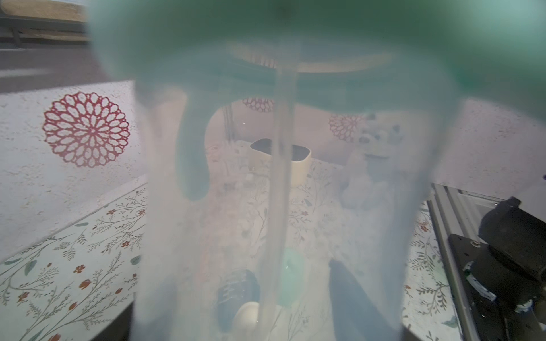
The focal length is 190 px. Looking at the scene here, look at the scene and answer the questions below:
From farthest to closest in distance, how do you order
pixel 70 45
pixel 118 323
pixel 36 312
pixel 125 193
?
pixel 125 193 > pixel 70 45 > pixel 36 312 > pixel 118 323

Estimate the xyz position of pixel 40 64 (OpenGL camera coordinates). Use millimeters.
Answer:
(-427, 191, -371)

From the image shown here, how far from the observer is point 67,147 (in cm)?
43.2

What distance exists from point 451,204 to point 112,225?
82.2cm

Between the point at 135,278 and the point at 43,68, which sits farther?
the point at 43,68

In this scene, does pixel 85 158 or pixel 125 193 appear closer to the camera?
pixel 85 158

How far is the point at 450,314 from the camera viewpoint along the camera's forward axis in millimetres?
281

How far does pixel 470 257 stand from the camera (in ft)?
1.156

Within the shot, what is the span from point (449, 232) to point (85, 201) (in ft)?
2.800

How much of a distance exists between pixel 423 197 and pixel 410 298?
266mm

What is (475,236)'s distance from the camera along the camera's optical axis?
0.399 meters

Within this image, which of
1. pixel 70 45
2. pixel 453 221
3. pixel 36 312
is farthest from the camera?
pixel 453 221

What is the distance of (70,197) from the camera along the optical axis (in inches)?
17.93

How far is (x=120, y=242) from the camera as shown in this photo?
15.52 inches

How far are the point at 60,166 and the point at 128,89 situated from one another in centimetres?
23.4

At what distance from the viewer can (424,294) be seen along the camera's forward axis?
0.305 metres

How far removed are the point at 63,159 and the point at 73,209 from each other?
11.7cm

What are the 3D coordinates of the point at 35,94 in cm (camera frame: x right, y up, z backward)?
(-44.1, 13.7, -37.4)

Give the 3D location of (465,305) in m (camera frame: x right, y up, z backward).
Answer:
(0.314, -0.196, -0.290)

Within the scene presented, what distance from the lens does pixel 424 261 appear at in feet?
1.162

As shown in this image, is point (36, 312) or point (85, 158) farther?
point (85, 158)

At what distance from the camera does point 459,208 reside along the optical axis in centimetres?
46.9

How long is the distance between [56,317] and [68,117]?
1.202ft
